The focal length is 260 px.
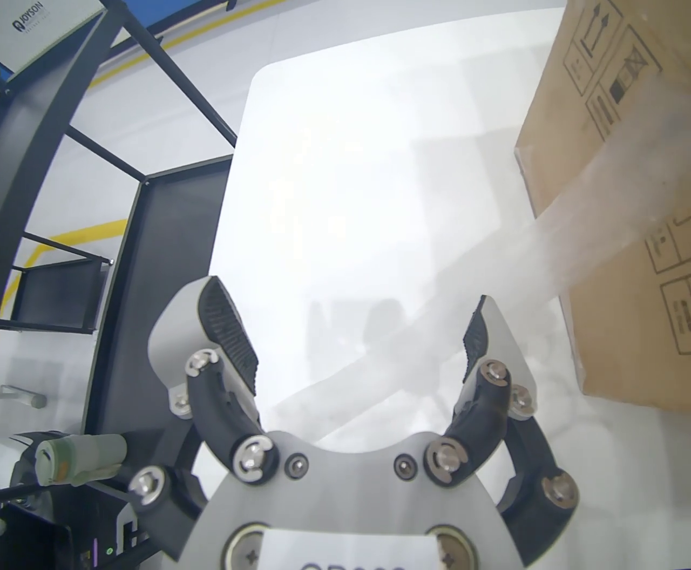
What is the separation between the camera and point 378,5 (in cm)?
132.9

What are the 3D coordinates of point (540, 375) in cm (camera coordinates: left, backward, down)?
(-15.3, -20.1, 7.3)

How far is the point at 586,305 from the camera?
178mm

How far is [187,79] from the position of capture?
453 mm

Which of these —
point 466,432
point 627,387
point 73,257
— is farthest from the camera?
point 73,257

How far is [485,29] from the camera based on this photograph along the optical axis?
30.8 cm

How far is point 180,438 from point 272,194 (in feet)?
0.97

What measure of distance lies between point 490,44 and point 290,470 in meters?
0.46

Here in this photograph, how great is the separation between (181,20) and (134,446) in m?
2.77

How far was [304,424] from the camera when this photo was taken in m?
0.24

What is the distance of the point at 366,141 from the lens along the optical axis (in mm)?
307

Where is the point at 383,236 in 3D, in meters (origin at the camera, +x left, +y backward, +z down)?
(-0.035, -0.268, -0.050)

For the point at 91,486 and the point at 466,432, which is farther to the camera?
the point at 91,486

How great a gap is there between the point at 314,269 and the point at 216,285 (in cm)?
17.6

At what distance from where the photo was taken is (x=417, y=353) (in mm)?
230

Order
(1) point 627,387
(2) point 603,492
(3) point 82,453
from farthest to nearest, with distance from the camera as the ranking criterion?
(3) point 82,453 > (2) point 603,492 > (1) point 627,387

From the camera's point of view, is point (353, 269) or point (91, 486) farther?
point (91, 486)

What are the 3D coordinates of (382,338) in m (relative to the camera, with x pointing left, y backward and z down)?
(-0.030, -0.242, 0.050)

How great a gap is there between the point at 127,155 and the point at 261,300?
189.4 cm

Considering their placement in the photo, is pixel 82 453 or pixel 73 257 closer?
pixel 82 453

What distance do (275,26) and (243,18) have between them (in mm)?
364

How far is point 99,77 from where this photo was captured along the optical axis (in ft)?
6.29

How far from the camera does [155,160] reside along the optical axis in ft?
4.54
